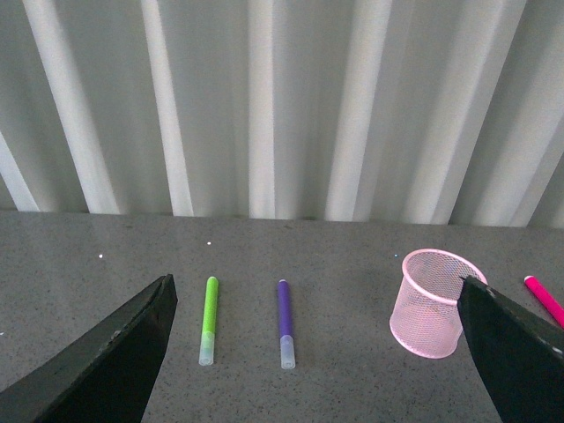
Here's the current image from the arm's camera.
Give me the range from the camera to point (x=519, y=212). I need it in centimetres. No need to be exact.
The camera is 66 cm from point (x=519, y=212).

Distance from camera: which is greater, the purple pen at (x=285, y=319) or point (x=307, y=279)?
Point (x=307, y=279), it's more distant.

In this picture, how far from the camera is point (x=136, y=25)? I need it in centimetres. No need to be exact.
Close to 52 cm.

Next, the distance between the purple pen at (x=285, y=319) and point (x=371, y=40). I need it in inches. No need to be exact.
It's about 16 in.

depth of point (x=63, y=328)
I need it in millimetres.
Roughly 426 mm from the viewpoint.

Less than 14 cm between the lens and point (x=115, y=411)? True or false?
True.

